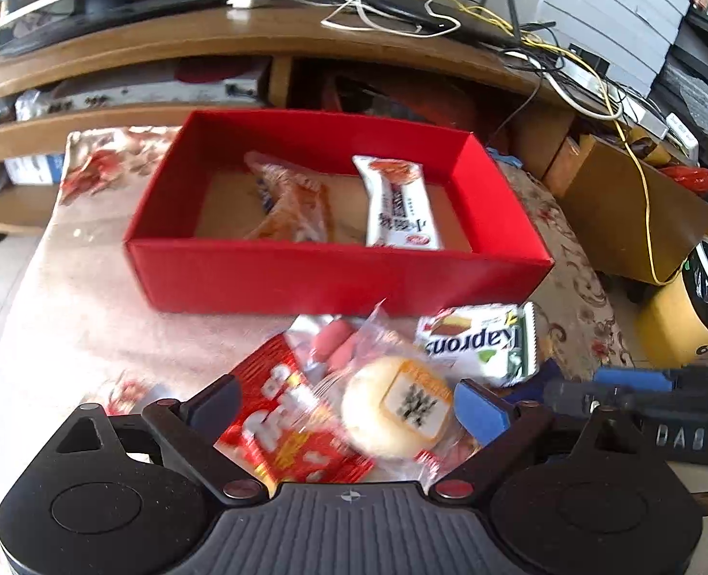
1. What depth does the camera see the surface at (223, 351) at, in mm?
223 mm
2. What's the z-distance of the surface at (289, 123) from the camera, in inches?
12.3 in
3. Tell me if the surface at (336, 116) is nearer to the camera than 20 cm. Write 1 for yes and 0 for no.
0
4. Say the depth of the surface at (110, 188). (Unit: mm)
294 mm
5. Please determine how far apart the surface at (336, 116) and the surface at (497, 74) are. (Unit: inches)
8.1 in
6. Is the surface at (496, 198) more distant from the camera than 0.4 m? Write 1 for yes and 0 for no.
0
